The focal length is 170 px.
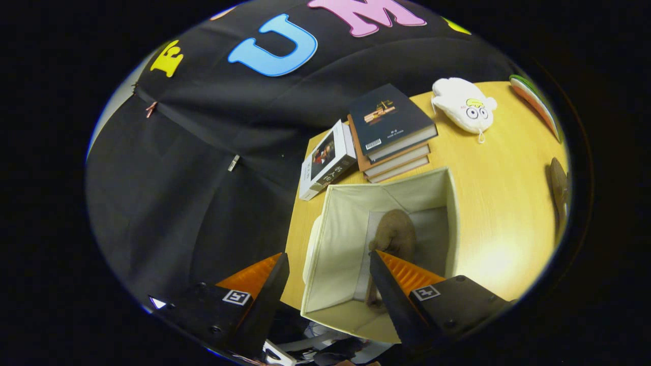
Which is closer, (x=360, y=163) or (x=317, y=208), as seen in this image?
(x=360, y=163)

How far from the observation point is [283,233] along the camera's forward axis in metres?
0.955

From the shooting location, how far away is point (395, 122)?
0.318 meters

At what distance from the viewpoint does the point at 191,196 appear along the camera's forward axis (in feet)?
2.038

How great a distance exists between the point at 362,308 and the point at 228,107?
37.32 inches

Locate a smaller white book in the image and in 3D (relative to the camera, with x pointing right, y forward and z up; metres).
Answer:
(328, 157), at (-0.005, 0.474, 0.105)

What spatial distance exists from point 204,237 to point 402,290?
34.81 inches

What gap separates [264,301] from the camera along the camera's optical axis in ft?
0.232

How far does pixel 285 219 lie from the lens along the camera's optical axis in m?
0.994

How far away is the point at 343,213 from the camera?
1.026 ft

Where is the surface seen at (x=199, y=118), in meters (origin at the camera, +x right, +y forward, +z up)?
(-0.670, 0.576, 0.420)

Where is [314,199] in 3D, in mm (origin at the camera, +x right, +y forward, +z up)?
(-56, 611, -42)

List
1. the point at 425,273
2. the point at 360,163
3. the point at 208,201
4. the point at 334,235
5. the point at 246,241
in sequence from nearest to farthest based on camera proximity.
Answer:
1. the point at 425,273
2. the point at 334,235
3. the point at 360,163
4. the point at 208,201
5. the point at 246,241

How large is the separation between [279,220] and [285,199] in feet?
0.525

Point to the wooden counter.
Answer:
(498,203)

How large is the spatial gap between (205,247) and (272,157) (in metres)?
0.677

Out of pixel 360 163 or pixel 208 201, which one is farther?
pixel 208 201

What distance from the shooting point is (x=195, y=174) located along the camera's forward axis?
65.0 cm

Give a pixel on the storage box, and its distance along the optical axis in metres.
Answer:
(335, 238), 0.285 metres

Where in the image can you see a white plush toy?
[465, 104]

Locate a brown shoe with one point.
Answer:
(394, 234)

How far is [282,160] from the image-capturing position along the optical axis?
3.056ft
